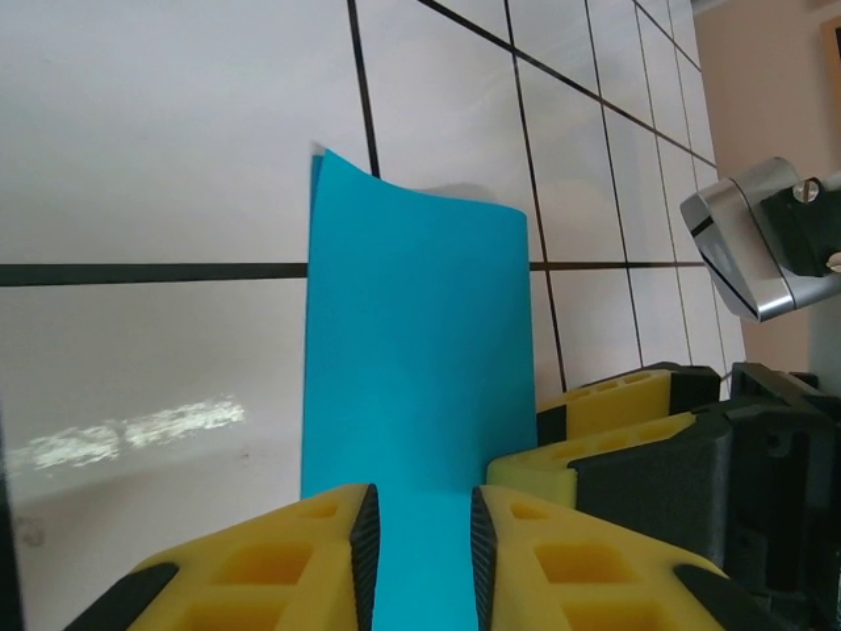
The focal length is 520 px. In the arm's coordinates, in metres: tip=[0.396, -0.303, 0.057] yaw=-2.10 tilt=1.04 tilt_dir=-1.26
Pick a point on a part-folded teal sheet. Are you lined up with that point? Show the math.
Part-folded teal sheet: pixel (418, 391)
Spot straight below the gripper: (281, 491)
Offset right in the image ~ 0.046 m
Offset up in the image ~ 0.027 m
Image right, in the arm's axes = (cos(yaw), sin(yaw)) = (cos(-2.10), sin(-2.10)) = (-0.505, -0.863)
Image up, in the arm's axes = (-sin(yaw), cos(yaw)) = (0.863, -0.505)
Move = offset right * image right + offset up * image up = 0.046 * (-0.505, -0.863) + 0.027 * (0.863, -0.505) = (0.000, -0.053) m
Target = tip + move = (0.396, -0.303) + (0.000, -0.053) = (0.396, -0.356) m
Distance to move = sqrt(0.000**2 + (-0.053)**2) = 0.053 m
Lined up (within 0.02 m)? 0.053 >= 0.02, so no
